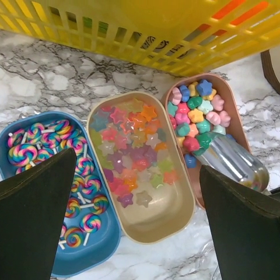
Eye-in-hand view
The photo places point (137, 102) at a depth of 30.8cm.
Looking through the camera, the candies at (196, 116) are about 32.5cm away.
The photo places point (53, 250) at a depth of 12.0cm.
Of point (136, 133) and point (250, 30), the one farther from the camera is point (136, 133).
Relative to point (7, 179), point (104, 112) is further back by 19.7cm.
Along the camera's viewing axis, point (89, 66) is 31.7cm out.
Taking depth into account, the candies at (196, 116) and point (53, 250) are 25.8cm apart.
